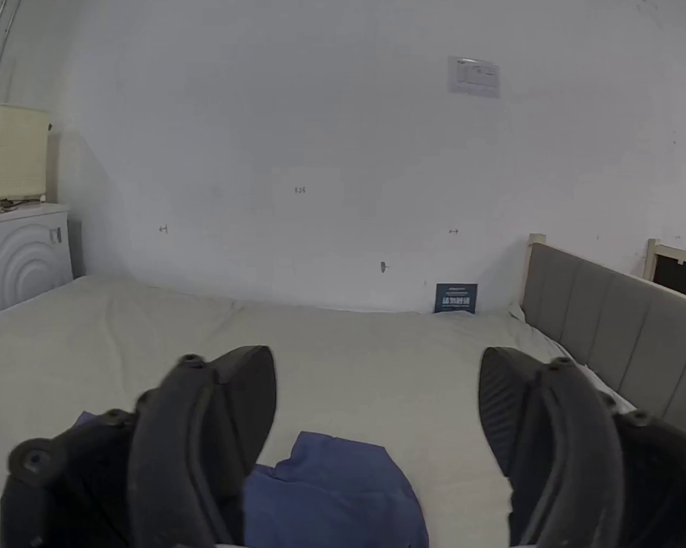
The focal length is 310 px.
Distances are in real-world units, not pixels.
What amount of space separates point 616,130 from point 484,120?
2.440 feet

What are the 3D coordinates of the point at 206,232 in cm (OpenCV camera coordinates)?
(-58.3, -15.7, 123.6)

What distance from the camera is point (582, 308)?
27.82 inches

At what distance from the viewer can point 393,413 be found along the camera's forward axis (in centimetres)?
63.8

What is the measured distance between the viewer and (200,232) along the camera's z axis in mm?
1238

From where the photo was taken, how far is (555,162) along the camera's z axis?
1037 mm

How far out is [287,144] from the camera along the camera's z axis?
1116mm

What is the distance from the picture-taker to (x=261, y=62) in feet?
3.377

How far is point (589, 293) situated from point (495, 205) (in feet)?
1.832

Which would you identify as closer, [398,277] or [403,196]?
[403,196]

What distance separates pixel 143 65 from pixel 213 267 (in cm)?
104.6

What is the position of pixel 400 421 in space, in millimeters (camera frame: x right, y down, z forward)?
(114, 320, 616)

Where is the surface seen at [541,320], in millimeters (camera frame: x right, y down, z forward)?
(687, 192, 939)

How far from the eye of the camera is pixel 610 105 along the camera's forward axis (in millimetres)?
921

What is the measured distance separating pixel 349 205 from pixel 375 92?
1.491 ft

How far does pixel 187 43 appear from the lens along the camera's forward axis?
3.338 ft

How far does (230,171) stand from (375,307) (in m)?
0.812

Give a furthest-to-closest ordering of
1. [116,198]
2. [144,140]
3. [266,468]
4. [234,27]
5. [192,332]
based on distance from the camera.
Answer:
[116,198] > [144,140] > [234,27] > [192,332] > [266,468]

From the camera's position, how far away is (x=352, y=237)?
1191mm

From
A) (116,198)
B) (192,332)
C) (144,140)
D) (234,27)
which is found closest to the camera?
(192,332)

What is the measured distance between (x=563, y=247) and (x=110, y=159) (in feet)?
7.200

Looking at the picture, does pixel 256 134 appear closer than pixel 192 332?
No

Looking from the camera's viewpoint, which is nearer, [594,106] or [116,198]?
[594,106]
